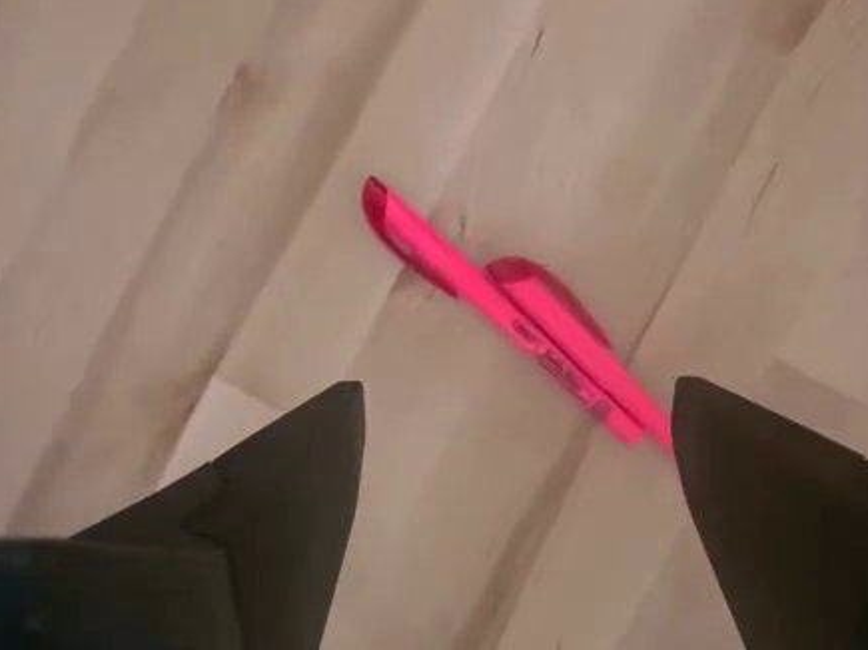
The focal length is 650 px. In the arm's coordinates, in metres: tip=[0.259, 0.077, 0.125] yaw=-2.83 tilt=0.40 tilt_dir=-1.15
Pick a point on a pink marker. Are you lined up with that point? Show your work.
Pink marker: at (513, 292)
Spot straight below the gripper: (506, 356)
Offset right in the picture ≈ 0.004 m
Offset up in the picture ≈ 0.024 m
Picture right, in the arm's axes = (cos(yaw), sin(yaw)) = (cos(-2.83), sin(-2.83)) = (-0.952, -0.307)
Picture up, in the arm's axes = (-sin(yaw), cos(yaw)) = (0.307, -0.952)
Move = offset right · picture right + offset up · picture up = 0.004 · (-0.952, -0.307) + 0.024 · (0.307, -0.952) = (0.004, -0.024) m
Target = tip + move = (0.259, 0.077) + (0.004, -0.024) = (0.263, 0.053) m
Distance to move = √(0.004² + (-0.024)²) = 0.024 m
Lined up (within 0.02 m)? 0.024 ≥ 0.02, so no
